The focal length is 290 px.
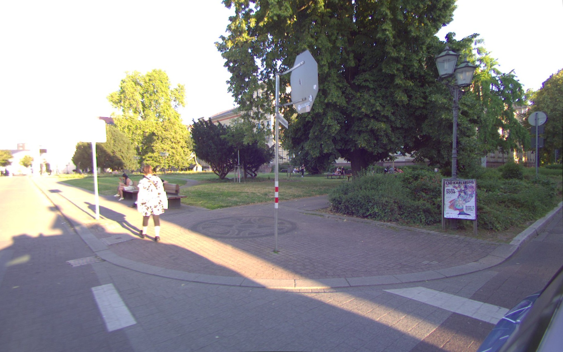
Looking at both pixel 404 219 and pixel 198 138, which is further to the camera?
pixel 198 138

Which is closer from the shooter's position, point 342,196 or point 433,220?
point 433,220

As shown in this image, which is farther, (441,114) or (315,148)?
(315,148)

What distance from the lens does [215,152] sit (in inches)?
876

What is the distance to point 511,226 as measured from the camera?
708 centimetres

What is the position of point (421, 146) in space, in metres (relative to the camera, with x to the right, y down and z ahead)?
(7.65, -1.34, 15.54)

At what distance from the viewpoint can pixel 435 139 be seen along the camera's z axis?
1454 cm

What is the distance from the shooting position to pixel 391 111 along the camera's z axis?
1490 cm

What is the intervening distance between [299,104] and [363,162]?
12692 mm

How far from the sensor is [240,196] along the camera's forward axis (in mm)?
12684

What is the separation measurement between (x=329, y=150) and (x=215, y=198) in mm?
5994

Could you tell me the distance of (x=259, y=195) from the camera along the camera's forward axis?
522 inches

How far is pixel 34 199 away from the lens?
16.2 m

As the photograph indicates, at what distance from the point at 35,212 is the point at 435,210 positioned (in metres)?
13.9

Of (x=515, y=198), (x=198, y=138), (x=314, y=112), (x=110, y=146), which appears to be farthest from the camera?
(x=110, y=146)

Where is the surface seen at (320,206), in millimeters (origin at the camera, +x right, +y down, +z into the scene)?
(1561, 1188, 10667)

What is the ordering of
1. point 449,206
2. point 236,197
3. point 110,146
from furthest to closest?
1. point 110,146
2. point 236,197
3. point 449,206

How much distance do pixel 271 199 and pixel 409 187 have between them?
539 centimetres

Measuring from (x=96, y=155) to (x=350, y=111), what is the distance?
3172 inches

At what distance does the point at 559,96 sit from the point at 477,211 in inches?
1911

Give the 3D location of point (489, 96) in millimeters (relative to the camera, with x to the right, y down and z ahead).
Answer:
(25960, -8962, 35677)

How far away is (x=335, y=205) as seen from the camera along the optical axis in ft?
31.1

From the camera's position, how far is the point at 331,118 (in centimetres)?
1401
